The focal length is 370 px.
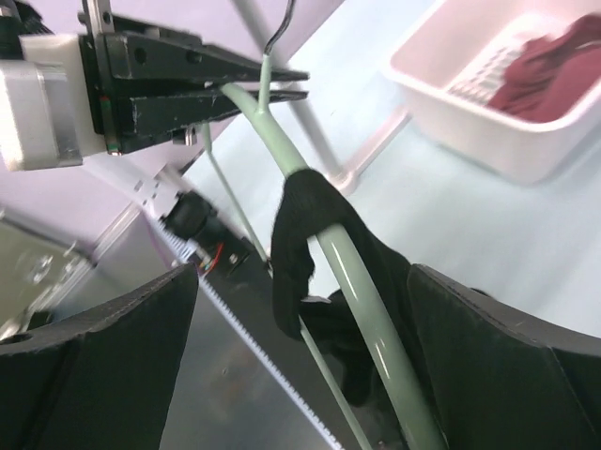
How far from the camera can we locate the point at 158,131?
215 mm

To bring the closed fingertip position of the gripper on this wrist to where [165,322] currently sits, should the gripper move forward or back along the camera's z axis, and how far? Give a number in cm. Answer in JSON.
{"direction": "back", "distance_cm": 3.4}

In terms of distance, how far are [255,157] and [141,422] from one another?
0.756 metres

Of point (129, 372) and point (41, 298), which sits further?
point (41, 298)

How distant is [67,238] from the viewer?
0.862m

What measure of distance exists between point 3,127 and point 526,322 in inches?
7.40

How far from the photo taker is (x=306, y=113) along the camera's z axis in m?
0.516

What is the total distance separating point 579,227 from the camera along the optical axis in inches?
19.19

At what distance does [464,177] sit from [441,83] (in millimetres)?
183

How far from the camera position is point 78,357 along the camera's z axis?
0.072m

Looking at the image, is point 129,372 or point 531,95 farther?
point 531,95

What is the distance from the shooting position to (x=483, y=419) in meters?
0.087

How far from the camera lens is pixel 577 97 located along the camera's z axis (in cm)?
47.1

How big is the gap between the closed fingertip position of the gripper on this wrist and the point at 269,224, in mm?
571

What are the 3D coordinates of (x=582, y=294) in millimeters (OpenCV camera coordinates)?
(347, 84, 452)

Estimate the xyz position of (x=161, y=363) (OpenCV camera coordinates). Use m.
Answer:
(-0.044, 0.042, 0.112)

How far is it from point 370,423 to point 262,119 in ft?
1.483

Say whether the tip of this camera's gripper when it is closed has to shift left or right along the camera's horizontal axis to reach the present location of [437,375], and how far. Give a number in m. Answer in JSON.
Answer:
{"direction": "right", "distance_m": 0.044}

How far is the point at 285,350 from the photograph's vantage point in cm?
58.5

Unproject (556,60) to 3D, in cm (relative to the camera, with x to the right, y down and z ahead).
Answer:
(36.0, -23.9, 51.9)

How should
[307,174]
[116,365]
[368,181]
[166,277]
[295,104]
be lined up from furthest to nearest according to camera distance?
[368,181] > [295,104] > [307,174] > [166,277] > [116,365]

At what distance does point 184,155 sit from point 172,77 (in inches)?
31.29

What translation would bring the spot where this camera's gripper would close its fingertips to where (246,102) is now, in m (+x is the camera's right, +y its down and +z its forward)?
(-0.030, -0.084, 0.047)

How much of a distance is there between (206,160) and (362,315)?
83.6 cm

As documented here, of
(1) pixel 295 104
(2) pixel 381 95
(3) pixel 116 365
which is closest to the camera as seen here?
(3) pixel 116 365

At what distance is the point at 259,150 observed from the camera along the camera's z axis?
82.8 centimetres

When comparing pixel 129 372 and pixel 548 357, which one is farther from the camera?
pixel 129 372
